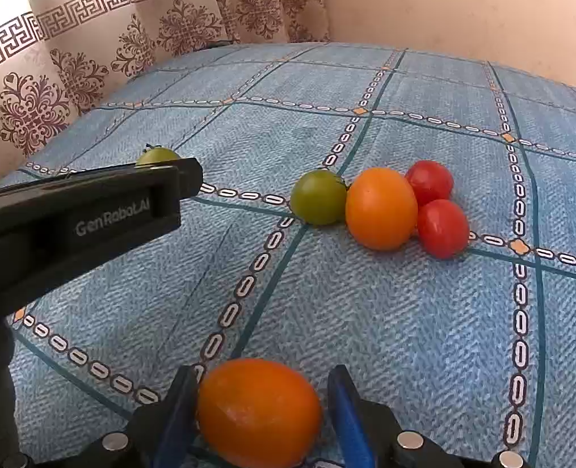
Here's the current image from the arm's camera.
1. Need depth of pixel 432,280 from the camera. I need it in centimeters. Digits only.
14.8
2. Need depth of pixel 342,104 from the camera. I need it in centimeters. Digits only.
29.1
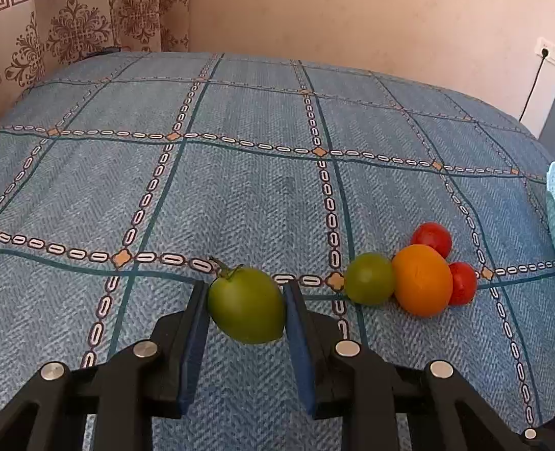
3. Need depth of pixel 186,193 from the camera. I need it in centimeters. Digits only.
20.6
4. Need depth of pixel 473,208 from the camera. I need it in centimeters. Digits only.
24.4
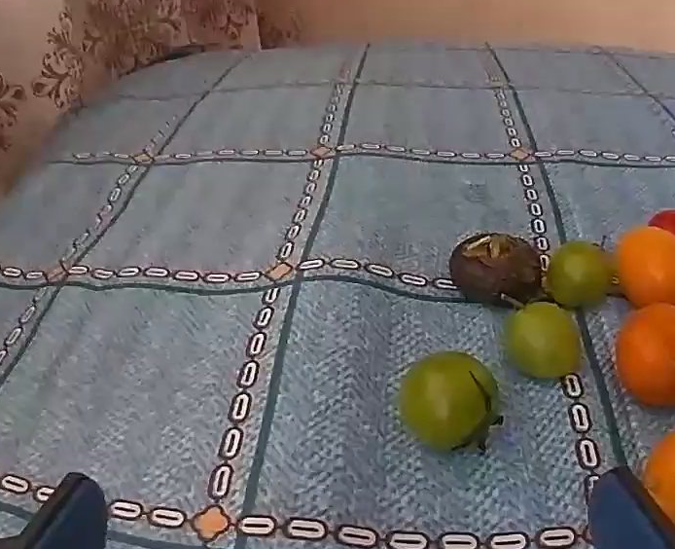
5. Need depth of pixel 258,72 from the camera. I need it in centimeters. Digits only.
50.7
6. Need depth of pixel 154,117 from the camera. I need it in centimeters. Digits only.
43.6
